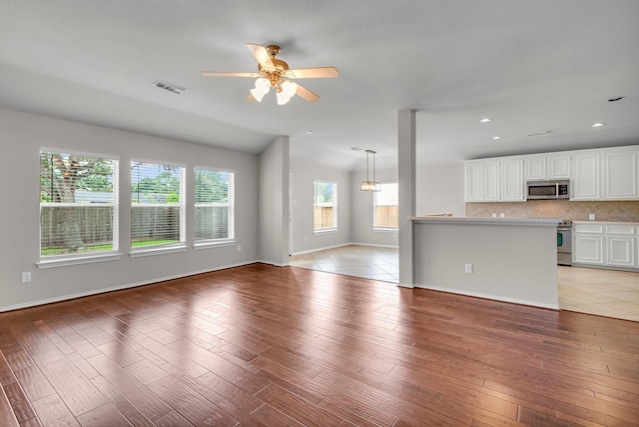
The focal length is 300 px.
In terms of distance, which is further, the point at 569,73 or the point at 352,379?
the point at 569,73

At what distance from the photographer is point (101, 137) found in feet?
14.2

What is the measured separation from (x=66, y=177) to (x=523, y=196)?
8.35 m

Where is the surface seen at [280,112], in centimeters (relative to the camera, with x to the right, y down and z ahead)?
(-61, -155, 459)

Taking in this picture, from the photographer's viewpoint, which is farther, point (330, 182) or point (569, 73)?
point (330, 182)

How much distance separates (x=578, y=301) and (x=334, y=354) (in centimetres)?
350

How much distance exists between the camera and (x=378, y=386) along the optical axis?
204 cm

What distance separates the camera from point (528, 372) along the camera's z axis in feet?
7.21

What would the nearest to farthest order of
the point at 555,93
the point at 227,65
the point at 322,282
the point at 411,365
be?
the point at 411,365 → the point at 227,65 → the point at 555,93 → the point at 322,282

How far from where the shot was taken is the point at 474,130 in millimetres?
5531

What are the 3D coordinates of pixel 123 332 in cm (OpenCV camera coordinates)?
(-193, 117, 294)

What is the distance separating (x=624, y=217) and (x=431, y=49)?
6.19 meters

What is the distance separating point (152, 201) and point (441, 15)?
4801mm

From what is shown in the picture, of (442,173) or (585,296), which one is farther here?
(442,173)

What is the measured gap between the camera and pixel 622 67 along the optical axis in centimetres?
300

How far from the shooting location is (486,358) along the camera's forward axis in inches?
95.0

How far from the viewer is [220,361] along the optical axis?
2373 mm

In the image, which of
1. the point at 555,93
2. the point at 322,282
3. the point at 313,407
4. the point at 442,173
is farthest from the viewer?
the point at 442,173

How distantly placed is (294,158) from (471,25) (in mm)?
5648

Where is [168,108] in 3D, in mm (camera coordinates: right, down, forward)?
(-2208, -1531, 4359)

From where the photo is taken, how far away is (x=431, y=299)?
3.97 metres

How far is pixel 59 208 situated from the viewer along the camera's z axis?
3988 millimetres

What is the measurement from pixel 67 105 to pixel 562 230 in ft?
28.2
